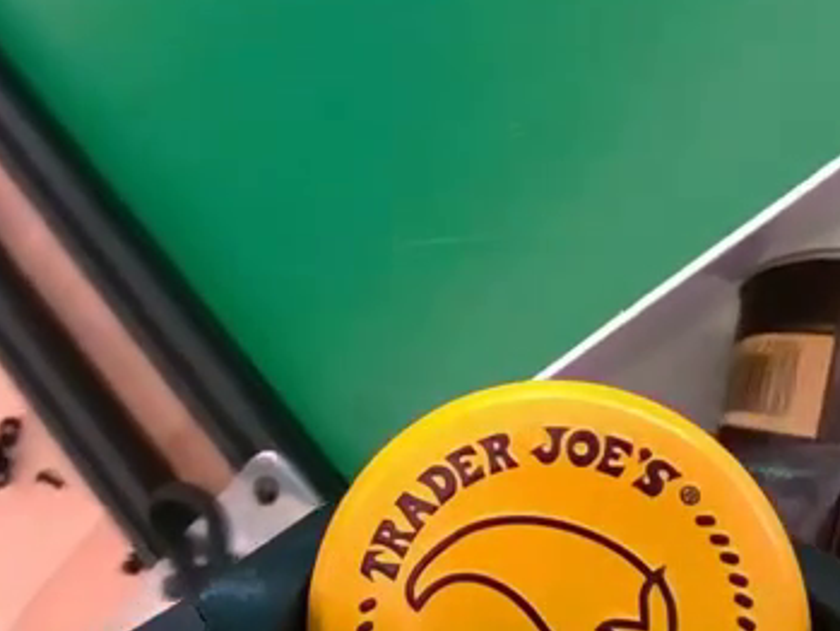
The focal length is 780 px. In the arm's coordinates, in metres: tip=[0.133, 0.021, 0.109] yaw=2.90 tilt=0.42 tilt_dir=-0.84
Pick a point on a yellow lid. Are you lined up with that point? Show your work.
Yellow lid: pixel (557, 615)
Spot straight below the gripper: (622, 428)
Offset right in the image ≈ 0.015 m (as if seen from straight overhead; perspective puts the point's pixel left of the landing spot)
Offset up in the image ≈ 0.006 m (as if seen from straight overhead; perspective puts the point's pixel below the landing spot)
Image right, in the arm's axes = (cos(yaw), sin(yaw)) = (cos(2.90), sin(2.90)) = (-0.971, 0.239)
Image up, in the arm's axes = (-sin(yaw), cos(yaw)) = (-0.239, -0.971)
Move = offset right × image right + offset up × image up = 0.015 × (-0.971, 0.239) + 0.006 × (-0.239, -0.971) = (-0.016, -0.002) m
Goal = tip + move = (0.133, 0.021) + (-0.016, -0.002) = (0.117, 0.019) m
Length of the move = √((-0.016)² + (-0.002)²) = 0.016 m
Lined up (within 0.02 m)? 0.016 < 0.02, so yes
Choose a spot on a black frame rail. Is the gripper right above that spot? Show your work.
Black frame rail: pixel (15, 285)
Spot straight below the gripper: (622, 428)
Offset right in the image ≈ -0.212 m
Offset up in the image ≈ 0.045 m
Image right, in the arm's axes = (cos(yaw), sin(yaw)) = (cos(2.90), sin(2.90)) = (-0.971, 0.239)
Image up, in the arm's axes = (-sin(yaw), cos(yaw)) = (-0.239, -0.971)
Move = offset right × image right + offset up × image up = -0.212 × (-0.971, 0.239) + 0.045 × (-0.239, -0.971) = (0.195, -0.094) m
Goal = tip + move = (0.133, 0.021) + (0.195, -0.094) = (0.328, -0.073) m
Length of the move = √(0.195² + (-0.094)²) = 0.216 m
Lined up (within 0.02 m)? 0.216 ≥ 0.02, so no
